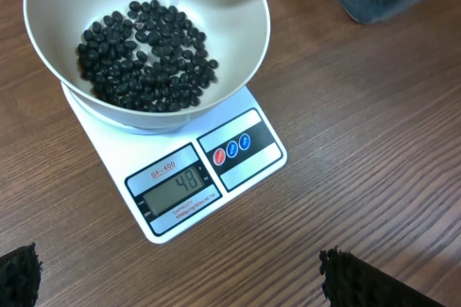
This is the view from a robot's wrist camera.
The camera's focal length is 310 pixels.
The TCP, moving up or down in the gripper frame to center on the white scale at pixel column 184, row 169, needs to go 55 mm down.
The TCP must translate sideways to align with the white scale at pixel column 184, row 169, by 4 mm to the left.
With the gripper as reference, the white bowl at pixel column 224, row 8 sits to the right.
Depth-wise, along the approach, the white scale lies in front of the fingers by 163 mm.
